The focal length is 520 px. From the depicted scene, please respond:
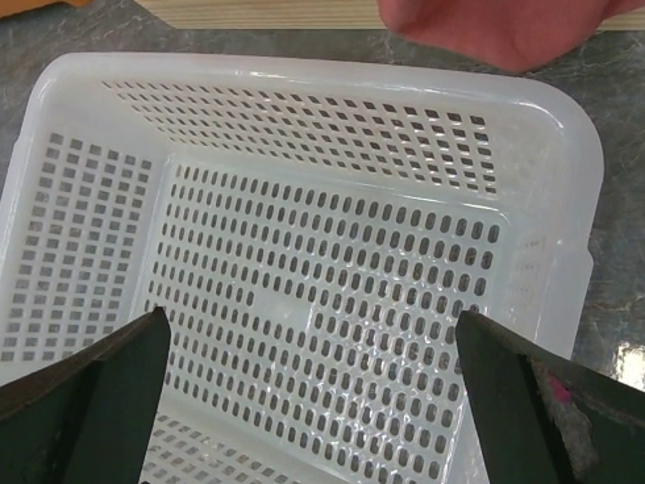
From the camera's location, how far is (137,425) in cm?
12.3

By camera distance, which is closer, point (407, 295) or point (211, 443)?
point (407, 295)

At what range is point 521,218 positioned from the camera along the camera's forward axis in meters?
0.28

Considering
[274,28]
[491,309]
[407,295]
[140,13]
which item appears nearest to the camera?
[491,309]

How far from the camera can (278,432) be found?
34.8cm

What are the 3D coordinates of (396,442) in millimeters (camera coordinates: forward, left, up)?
(307, -45, -121)

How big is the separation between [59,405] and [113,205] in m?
0.33

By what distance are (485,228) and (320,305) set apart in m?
0.12

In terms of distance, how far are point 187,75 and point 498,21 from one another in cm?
16.4

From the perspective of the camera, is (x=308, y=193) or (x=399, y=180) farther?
(x=308, y=193)

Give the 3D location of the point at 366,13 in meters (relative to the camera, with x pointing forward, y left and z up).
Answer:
(0.332, -0.028, 0.147)

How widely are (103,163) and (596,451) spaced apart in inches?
14.76

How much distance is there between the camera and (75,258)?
376 mm

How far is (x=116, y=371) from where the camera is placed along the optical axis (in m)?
0.11

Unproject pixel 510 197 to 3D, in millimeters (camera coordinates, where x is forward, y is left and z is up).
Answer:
(277, -101, 24)

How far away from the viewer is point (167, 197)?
0.41 m

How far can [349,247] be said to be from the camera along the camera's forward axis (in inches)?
13.34

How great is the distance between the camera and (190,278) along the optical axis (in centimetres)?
39.5

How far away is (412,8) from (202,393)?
0.29 meters

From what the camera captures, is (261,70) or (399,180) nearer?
(261,70)

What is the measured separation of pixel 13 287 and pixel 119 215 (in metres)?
0.09

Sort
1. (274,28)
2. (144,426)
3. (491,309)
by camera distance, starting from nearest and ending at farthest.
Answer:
(144,426) < (491,309) < (274,28)

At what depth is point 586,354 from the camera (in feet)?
0.90
